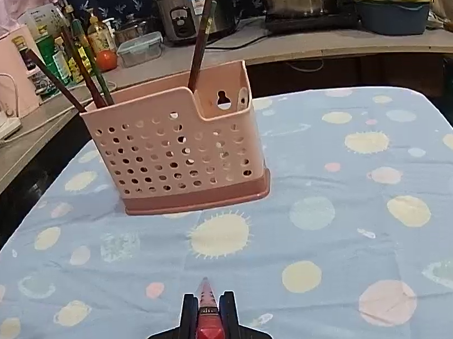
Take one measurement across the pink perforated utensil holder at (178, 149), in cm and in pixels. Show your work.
Actual size ~ 15.9 cm
Opposite edges: (161, 78), (190, 209)
Size in the image = sqrt((190 - 161)**2 + (209 - 78)**2) = 134 px
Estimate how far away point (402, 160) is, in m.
0.371
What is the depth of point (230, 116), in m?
0.333
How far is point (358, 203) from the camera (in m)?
0.337
